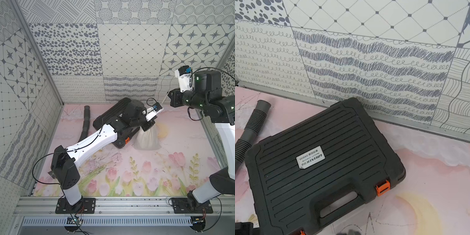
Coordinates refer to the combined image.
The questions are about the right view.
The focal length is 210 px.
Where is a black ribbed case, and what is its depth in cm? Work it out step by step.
Pixel: (321, 169)
Edge pixels: (254, 206), (381, 133)
Apparent size = √((381 - 254)² + (206 - 133)²) = 146 px
True size ≈ 35.9 cm
Depth = focal length × true size / apparent size = 210 × 35.9 / 146 = 51.6 cm
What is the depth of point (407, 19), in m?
0.436
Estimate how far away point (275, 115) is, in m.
0.753
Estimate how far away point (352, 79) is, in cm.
63.8
